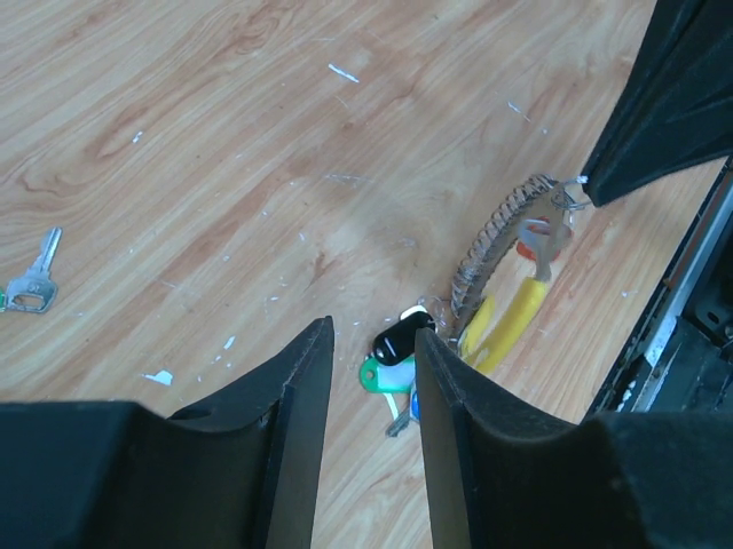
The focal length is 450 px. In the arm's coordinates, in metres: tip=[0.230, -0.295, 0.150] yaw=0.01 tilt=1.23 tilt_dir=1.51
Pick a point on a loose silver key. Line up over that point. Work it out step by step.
Loose silver key: at (34, 280)
Going straight down, the gripper lands at: (331, 382)
Gap right in the image ~ -0.177 m
Gap up in the image ~ 0.048 m
Image right, in the arm's axes = (cos(yaw), sin(yaw)) = (cos(0.01), sin(0.01)) = (1.000, 0.010)
Image up, in the arm's axes = (-sin(yaw), cos(yaw)) = (-0.010, 1.000)
Move = gap right * image right + gap up * image up = -0.177 * (1.000, 0.010) + 0.048 * (-0.010, 1.000) = (-0.177, 0.046) m
New position = tip + move = (0.230, -0.295) + (-0.177, 0.046) = (0.053, -0.249) m
Length of the move = sqrt((-0.177)**2 + 0.046**2) = 0.183 m
Lined up already (within 0.02 m)? 0.183 >= 0.02, so no
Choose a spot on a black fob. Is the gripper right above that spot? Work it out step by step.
Black fob: at (397, 339)
Going straight down, the gripper lands at: (331, 382)
Gap right in the image ~ 0.039 m
Gap up in the image ~ 0.027 m
Image right, in the arm's axes = (cos(yaw), sin(yaw)) = (cos(0.01), sin(0.01)) = (1.000, 0.010)
Image up, in the arm's axes = (-sin(yaw), cos(yaw)) = (-0.010, 1.000)
Move = gap right * image right + gap up * image up = 0.039 * (1.000, 0.010) + 0.027 * (-0.010, 1.000) = (0.039, 0.027) m
New position = tip + move = (0.230, -0.295) + (0.039, 0.027) = (0.269, -0.268) m
Length of the move = sqrt(0.039**2 + 0.027**2) = 0.047 m
Lined up (within 0.02 m)? 0.047 >= 0.02, so no
